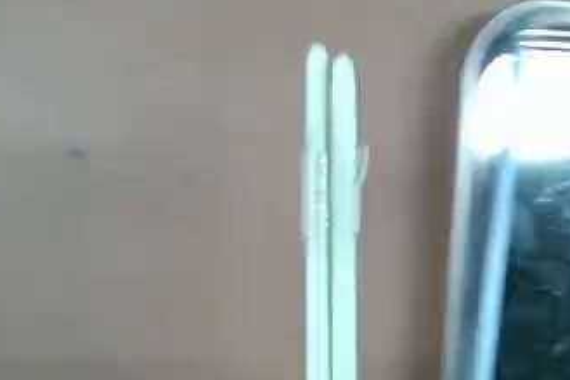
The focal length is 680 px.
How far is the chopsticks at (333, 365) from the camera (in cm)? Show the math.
Actual size: about 1.2 cm
Edge pixels: (305, 365), (357, 365)
Apparent size = 357 - 305 = 52 px
Depth = focal length * actual size / apparent size = 680 * 1.2 / 52 = 15.7 cm
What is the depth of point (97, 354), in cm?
26.0
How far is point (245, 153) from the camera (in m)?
0.252
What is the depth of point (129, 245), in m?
0.254
